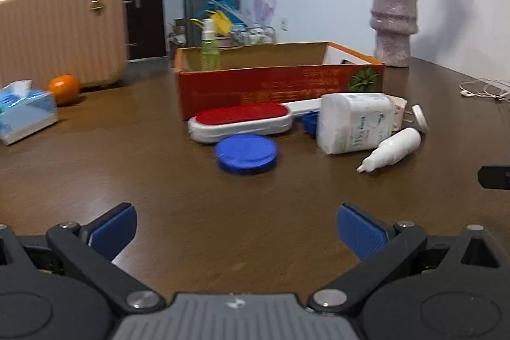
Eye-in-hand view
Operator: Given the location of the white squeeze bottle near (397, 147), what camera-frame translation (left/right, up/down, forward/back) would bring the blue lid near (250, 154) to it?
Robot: 16.1 centimetres to the right, 0.7 centimetres up, 1.5 centimetres back
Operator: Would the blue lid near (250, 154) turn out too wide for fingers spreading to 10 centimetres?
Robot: No
